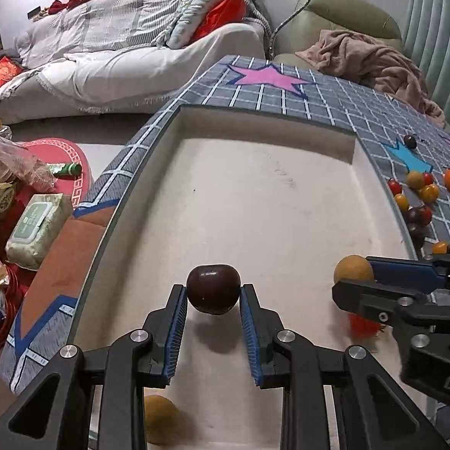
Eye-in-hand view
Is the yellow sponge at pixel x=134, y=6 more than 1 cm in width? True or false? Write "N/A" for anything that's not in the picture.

N/A

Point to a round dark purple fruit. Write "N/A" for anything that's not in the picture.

x=213, y=288

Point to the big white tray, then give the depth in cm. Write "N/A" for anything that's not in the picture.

x=265, y=206, 18.8 cm

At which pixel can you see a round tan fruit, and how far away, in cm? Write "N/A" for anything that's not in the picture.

x=353, y=269, 11.7 cm

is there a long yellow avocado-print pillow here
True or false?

false

